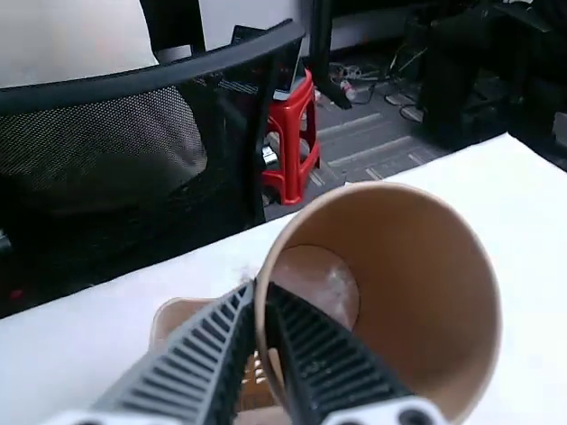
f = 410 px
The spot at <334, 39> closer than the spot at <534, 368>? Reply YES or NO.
NO
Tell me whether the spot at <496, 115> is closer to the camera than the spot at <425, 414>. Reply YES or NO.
NO
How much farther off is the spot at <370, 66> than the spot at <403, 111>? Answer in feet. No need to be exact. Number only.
1
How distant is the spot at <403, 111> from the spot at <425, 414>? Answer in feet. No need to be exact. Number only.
7
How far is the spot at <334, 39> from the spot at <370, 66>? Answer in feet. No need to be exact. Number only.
1
